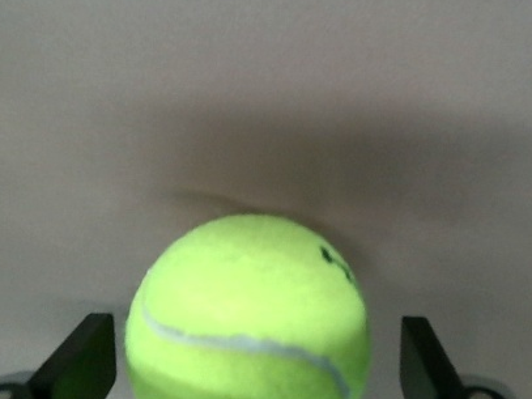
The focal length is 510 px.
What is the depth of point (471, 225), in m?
0.155
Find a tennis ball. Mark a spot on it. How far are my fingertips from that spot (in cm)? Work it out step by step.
Where the fingertips would meet: at (262, 328), depth ≈ 16.4 cm
Tennis ball: at (247, 348), depth ≈ 11.8 cm
Ahead = object depth - fingertip depth = 11.8 - 16.4 = -4.6 cm
Right of the fingertips ≈ 0.0 cm
Down from the fingertips ≈ -1.2 cm
Total distance = sqrt(ahead^2 + right^2 + down^2) = sqrt((-4.6)^2 + 0.0^2 + (-1.2)^2) = 4.8 cm
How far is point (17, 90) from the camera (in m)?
0.142
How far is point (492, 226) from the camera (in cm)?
15.6
